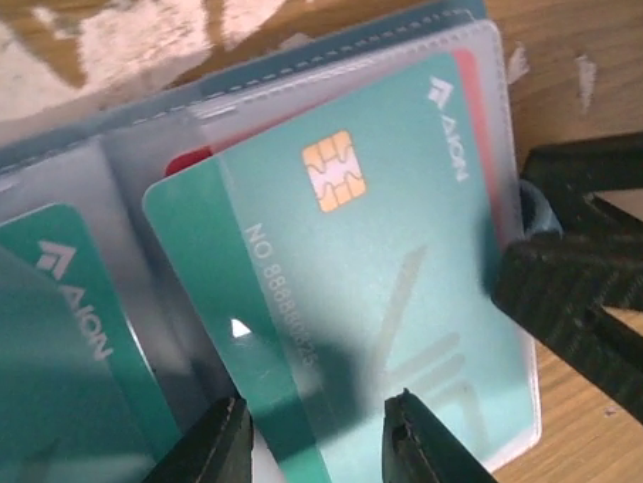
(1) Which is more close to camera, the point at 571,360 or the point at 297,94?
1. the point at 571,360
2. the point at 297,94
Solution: 2
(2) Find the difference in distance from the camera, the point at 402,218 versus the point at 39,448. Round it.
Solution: 2 centimeters
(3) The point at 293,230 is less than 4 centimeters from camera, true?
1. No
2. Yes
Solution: 1
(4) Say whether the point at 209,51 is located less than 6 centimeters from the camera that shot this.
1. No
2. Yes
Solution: 1
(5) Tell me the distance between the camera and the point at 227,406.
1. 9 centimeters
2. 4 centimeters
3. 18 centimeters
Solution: 1
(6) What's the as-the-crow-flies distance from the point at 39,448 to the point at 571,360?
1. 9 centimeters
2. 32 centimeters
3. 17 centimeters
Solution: 1
